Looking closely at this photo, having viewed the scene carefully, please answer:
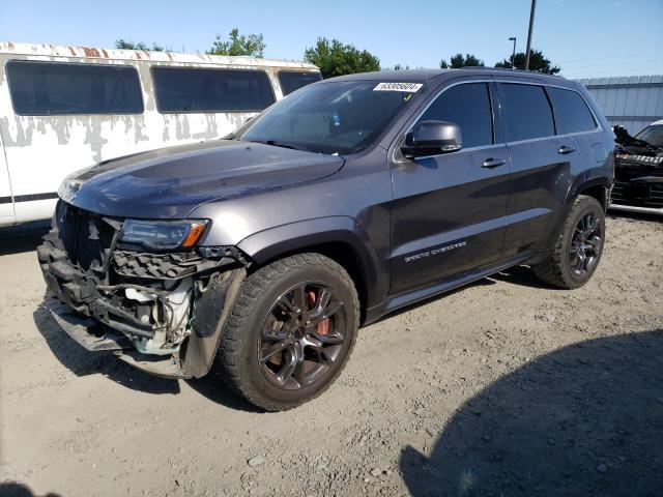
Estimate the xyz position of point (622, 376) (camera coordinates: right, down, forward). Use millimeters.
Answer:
(1834, 808, 3287)

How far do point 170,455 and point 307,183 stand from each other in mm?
1536

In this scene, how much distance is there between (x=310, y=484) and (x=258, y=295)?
2.98 ft

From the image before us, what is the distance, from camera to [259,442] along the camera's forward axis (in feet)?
8.79

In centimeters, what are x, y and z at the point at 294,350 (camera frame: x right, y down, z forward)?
(-20, 56, 287)

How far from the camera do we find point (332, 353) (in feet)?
9.91

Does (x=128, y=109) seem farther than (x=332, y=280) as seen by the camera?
Yes

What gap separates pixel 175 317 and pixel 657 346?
10.8 feet

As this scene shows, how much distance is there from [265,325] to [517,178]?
2291mm

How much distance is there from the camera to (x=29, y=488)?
7.72ft

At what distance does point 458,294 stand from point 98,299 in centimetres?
310

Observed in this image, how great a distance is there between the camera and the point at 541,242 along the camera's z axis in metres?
4.34

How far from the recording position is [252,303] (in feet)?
8.44

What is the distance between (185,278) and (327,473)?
115cm

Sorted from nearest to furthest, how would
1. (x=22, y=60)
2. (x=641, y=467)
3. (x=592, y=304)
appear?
(x=641, y=467)
(x=592, y=304)
(x=22, y=60)

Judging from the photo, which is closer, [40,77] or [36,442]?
[36,442]

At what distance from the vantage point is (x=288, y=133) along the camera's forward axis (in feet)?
12.1

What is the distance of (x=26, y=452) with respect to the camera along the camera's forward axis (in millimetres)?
2586

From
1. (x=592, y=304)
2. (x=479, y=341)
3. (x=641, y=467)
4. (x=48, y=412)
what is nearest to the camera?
(x=641, y=467)

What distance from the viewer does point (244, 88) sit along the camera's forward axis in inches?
306

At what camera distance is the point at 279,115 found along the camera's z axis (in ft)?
13.1

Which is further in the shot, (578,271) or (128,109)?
(128,109)

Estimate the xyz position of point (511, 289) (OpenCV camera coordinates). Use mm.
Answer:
(1676, 382, 4855)
